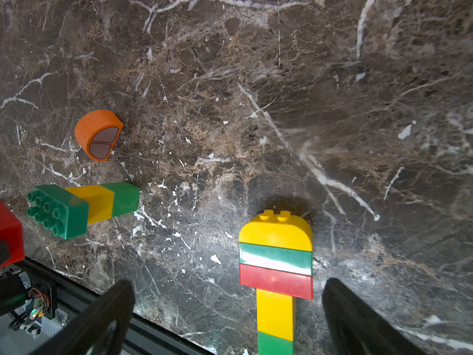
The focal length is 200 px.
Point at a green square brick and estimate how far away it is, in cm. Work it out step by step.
Pixel: (127, 193)
Endpoints: (119, 182), (127, 213)
Apparent size = √((127 − 119)² + (213 − 182)²) = 32 px
Actual size ≈ 4.0 cm
Distance from the camera = focal length × actual size ÷ apparent size = 200 × 4.0 ÷ 32 = 25.0 cm
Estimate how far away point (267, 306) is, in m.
0.179
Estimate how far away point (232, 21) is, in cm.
20.7
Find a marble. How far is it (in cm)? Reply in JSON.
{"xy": [334, 111], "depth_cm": 17.5}
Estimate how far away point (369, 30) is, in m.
0.161
